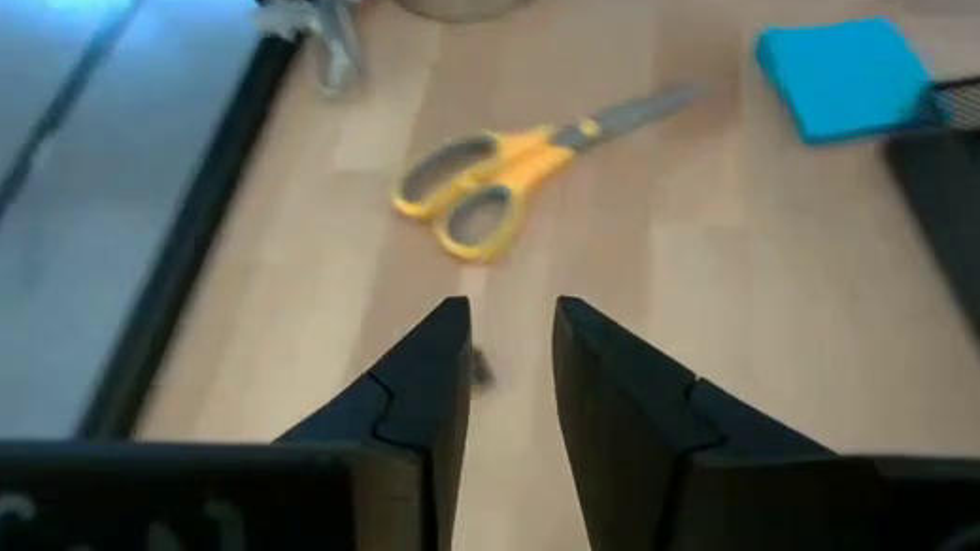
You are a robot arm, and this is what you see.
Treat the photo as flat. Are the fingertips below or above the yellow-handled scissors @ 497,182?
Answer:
Below.
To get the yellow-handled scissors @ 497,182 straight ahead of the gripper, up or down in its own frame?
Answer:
Down.
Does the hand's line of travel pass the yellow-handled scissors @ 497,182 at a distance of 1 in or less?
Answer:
No.
